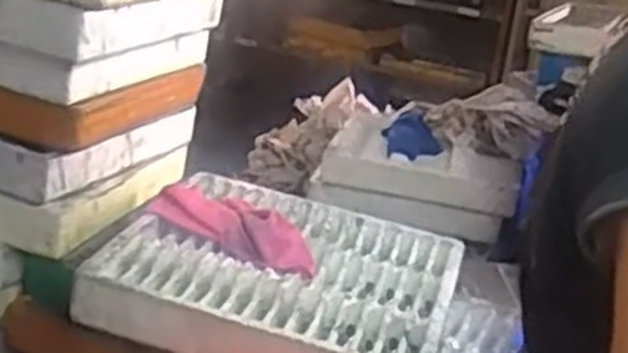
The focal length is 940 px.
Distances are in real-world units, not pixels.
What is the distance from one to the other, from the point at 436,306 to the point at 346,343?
19.2 cm

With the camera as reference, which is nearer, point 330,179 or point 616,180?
point 616,180

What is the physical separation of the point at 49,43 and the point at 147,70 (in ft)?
1.003

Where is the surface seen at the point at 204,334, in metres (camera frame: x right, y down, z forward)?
(-0.161, 0.233, 1.366)

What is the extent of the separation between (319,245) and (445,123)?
1.238 metres

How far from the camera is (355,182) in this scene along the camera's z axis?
8.331ft

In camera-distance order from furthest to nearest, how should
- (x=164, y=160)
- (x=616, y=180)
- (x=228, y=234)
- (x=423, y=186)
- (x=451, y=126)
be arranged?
(x=451, y=126)
(x=423, y=186)
(x=164, y=160)
(x=228, y=234)
(x=616, y=180)

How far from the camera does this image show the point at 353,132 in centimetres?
278.3

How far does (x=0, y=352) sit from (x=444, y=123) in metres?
1.557

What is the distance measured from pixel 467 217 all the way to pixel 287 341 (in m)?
1.141

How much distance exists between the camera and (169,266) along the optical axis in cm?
149.4

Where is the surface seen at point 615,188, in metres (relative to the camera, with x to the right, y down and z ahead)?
(0.218, 0.009, 0.694)

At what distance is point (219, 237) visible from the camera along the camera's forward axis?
1619 millimetres

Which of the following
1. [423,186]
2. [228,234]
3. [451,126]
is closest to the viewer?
[228,234]

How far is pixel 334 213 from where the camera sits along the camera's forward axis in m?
1.772

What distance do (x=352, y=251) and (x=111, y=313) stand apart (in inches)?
18.78

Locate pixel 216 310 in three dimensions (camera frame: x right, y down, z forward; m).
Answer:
(-0.143, 0.198, 1.365)

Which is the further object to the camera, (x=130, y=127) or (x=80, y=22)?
(x=130, y=127)

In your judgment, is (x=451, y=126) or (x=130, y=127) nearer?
(x=130, y=127)

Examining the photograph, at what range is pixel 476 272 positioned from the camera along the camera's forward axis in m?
1.977

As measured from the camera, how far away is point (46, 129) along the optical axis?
5.035ft

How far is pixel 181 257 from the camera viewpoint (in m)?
1.528

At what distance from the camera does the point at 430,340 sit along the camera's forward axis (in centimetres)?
138.8
